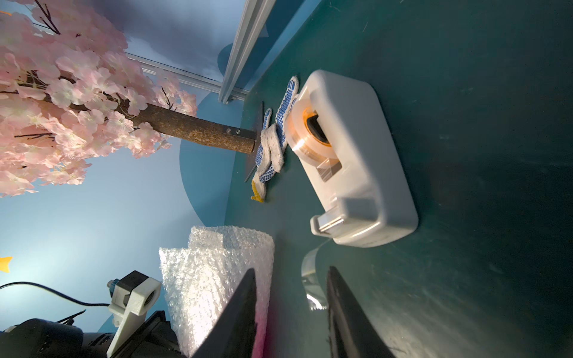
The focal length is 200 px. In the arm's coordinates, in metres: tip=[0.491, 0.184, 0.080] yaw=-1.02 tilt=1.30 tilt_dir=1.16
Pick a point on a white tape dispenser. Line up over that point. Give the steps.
White tape dispenser: pixel (339, 138)
Going straight down, the gripper lands at: (390, 284)
Gap right in the image ≈ 0.017 m (as if seen from straight overhead; perspective puts the point's pixel left of the landing spot)
Gap up in the image ≈ 0.076 m
Image right, in the arm's axes = (cos(yaw), sin(yaw)) = (cos(-1.02), sin(-1.02)) = (0.523, -0.852)
Image up, in the arm's axes = (-sin(yaw), cos(yaw)) = (0.852, 0.523)
Move = gap right × image right + gap up × image up = 0.017 × (0.523, -0.852) + 0.076 × (0.852, 0.523) = (0.074, 0.025) m
Target = tip + move = (0.491, 0.184) + (0.074, 0.025) = (0.565, 0.209) m
Distance to move = √(0.074² + 0.025²) = 0.078 m
Lined up before moving (within 0.02 m)? 0.078 ≥ 0.02, so no
